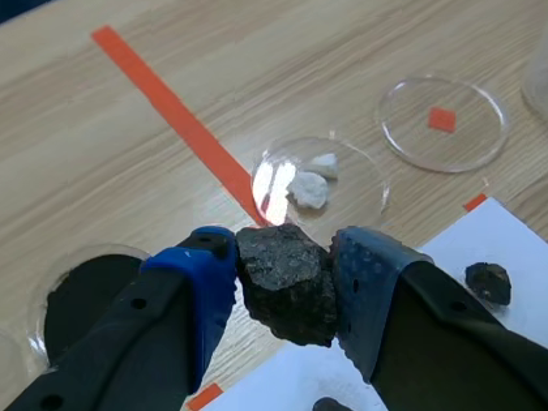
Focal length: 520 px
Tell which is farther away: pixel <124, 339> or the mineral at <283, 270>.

The mineral at <283, 270>

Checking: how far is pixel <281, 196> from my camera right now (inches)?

14.0 in

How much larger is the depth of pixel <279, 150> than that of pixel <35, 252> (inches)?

2.0 in

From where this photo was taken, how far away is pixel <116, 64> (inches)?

17.1 in

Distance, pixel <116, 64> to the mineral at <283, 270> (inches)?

13.6 in

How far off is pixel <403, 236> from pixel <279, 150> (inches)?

4.3 in

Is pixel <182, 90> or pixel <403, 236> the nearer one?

Pixel <403, 236>

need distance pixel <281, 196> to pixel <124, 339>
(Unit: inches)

10.7 in

